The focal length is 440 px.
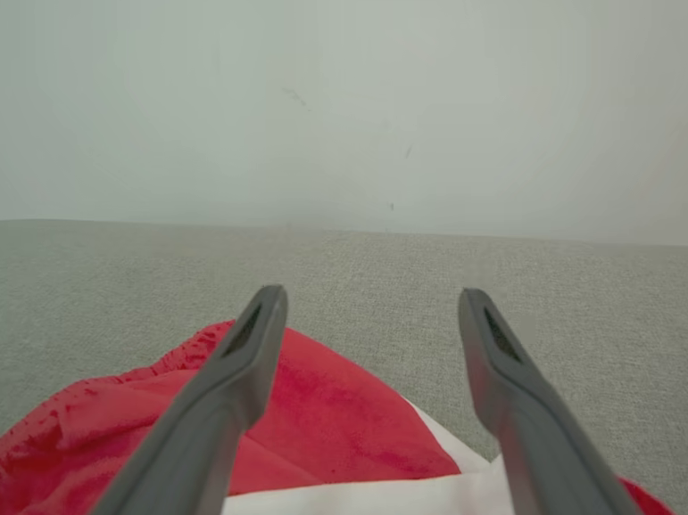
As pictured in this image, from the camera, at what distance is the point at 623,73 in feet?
1.662

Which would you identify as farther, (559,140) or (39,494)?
(559,140)

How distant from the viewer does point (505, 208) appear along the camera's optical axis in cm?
63.8

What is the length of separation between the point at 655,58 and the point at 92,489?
65.6 centimetres

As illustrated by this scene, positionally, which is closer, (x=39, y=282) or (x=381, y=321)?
(x=381, y=321)

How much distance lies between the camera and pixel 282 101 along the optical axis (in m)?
0.636

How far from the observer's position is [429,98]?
0.583 meters

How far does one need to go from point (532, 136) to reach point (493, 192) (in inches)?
3.73

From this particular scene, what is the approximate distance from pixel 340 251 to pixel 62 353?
0.215 m

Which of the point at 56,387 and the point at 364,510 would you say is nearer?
the point at 364,510

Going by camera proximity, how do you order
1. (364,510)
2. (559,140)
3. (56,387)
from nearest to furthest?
(364,510)
(56,387)
(559,140)

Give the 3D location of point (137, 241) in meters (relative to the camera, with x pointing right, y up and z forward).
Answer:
(-0.204, 0.016, 0.443)

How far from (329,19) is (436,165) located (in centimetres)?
23.7

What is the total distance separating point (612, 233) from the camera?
2.024 feet

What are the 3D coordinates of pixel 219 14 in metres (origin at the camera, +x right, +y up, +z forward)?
(-0.166, 0.324, 0.597)

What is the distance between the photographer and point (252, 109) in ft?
2.149

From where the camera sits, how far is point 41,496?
181 mm

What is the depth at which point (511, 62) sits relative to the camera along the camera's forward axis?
0.534 metres

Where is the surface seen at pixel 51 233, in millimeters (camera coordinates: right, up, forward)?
(-314, 25, 485)

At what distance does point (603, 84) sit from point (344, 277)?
1.418ft

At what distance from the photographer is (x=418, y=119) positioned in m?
0.600

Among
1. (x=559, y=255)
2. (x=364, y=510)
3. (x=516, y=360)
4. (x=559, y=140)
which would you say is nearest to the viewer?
(x=516, y=360)

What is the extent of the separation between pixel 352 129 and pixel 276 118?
0.114m
